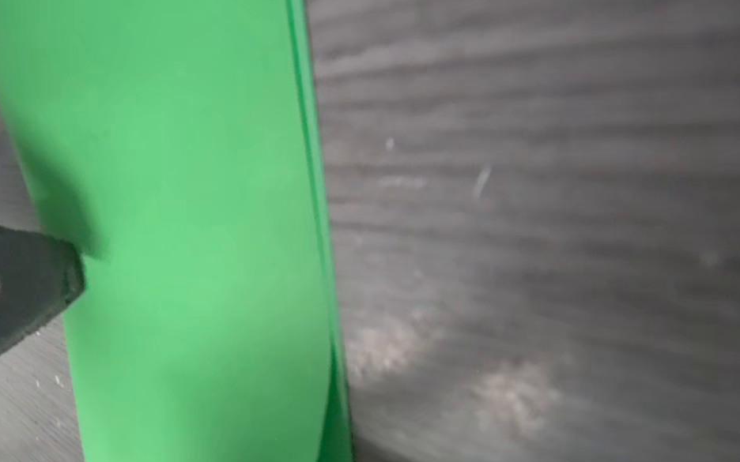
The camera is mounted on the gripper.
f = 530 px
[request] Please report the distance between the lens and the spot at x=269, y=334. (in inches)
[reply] 3.6 inches.
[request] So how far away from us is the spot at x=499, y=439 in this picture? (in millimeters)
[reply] 75 millimeters.
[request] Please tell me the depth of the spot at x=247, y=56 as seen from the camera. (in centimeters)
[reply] 7.7 centimeters.
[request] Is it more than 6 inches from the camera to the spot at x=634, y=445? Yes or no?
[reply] No.
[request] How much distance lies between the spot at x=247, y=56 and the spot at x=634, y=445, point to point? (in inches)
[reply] 2.6 inches.
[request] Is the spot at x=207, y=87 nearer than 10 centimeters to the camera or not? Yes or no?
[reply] Yes.
